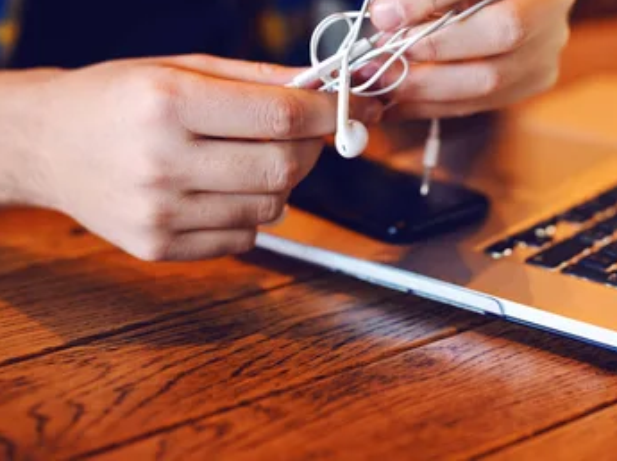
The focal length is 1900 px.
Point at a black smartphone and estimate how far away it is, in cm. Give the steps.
Pixel: (385, 201)
Opposite edges: (297, 186), (485, 217)
Apparent span = sqrt((485 - 297)^2 + (217 - 186)^2) = 191 px
Physical span: about 12.3 cm
Depth = focal length * physical span / apparent span = 1900 * 12.3 / 191 = 122.4 cm
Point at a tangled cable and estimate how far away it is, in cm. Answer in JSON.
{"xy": [371, 54], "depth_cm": 110.9}
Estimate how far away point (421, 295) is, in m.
1.170
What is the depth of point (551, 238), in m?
1.209
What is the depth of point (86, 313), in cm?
114.9
